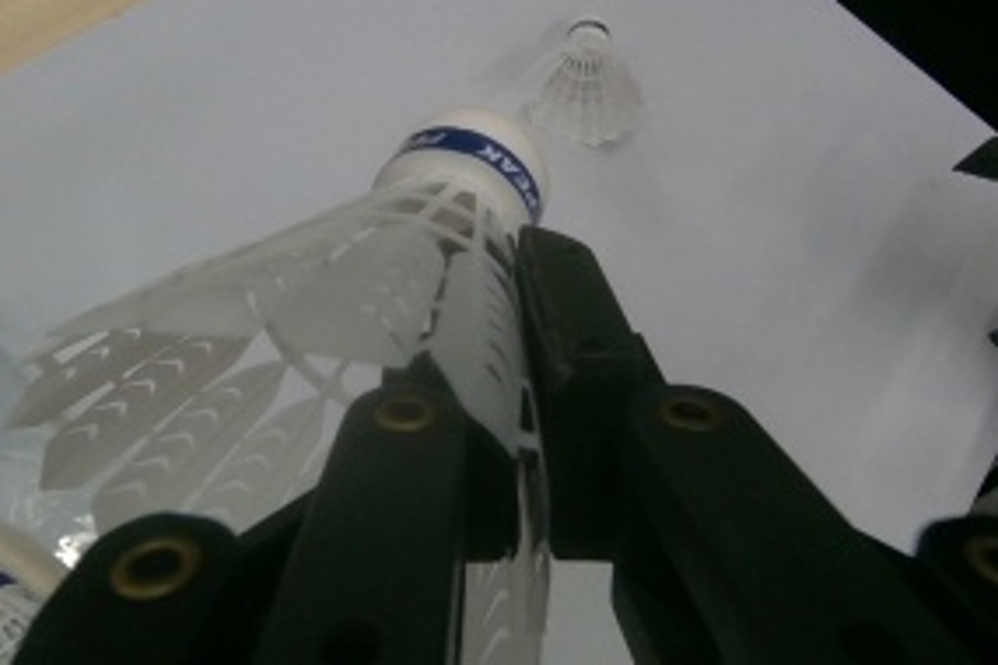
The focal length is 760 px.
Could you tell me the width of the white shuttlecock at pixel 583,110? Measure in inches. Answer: Approx. 2.5 in
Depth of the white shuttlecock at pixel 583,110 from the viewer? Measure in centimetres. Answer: Approx. 44.1 cm
